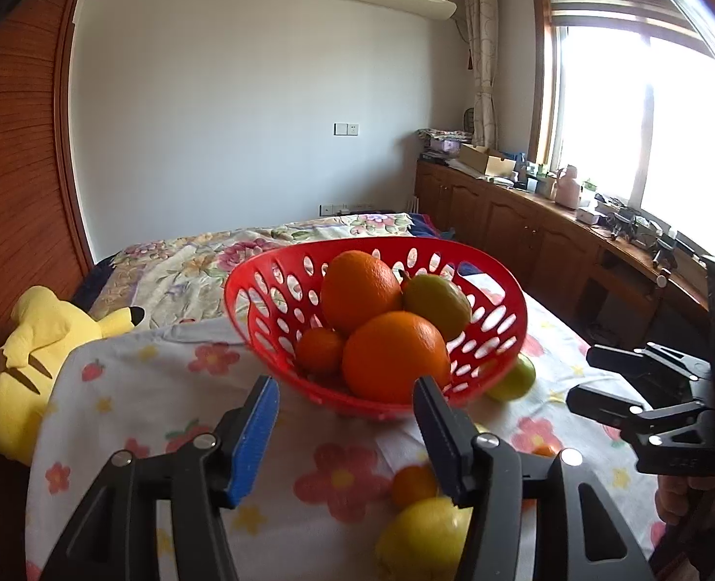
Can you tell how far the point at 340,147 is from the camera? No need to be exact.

The depth is 1.9 m.

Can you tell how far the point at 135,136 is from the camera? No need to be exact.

The depth is 1.3 m.

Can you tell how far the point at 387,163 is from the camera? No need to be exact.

The depth is 2.1 m.

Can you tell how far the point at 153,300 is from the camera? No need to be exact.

The depth is 0.8 m.

